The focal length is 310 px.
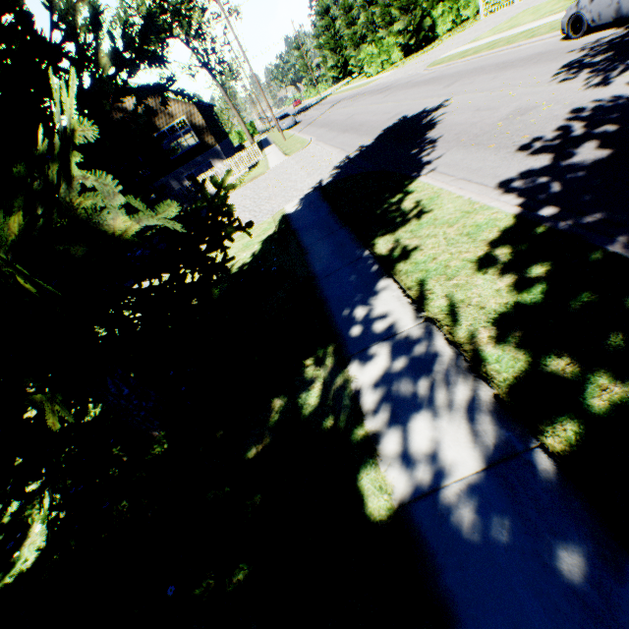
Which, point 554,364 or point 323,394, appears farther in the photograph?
point 323,394

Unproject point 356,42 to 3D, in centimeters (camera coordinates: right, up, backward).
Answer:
(600, 3902, -4516)

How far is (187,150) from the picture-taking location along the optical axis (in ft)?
87.2

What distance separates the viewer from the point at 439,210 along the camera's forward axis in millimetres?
5676

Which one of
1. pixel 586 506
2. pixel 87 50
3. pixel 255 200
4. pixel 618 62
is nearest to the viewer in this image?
pixel 586 506

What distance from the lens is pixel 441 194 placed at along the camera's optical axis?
20.2 feet

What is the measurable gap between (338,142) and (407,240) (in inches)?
512

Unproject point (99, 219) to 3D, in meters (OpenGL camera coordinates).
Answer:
(-1.38, 0.61, -2.02)

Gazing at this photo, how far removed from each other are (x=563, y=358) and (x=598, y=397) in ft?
1.38

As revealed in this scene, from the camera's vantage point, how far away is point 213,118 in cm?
3319

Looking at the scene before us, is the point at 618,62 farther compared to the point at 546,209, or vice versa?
the point at 618,62

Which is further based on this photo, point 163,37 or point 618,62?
point 163,37

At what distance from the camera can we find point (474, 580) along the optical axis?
77.0 inches

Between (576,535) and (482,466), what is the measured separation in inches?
23.9

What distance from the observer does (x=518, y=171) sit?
18.7 ft

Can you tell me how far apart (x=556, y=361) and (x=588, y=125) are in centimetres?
573

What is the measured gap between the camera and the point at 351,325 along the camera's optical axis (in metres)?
4.38

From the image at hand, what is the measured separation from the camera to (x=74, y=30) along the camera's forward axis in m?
2.31

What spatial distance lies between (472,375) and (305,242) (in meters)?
5.38

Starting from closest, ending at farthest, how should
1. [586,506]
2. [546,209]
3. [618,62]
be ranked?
[586,506], [546,209], [618,62]

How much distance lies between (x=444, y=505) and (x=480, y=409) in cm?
86

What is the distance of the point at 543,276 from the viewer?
3.49 m

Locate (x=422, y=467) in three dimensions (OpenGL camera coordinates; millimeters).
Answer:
(885, -1257, -2586)
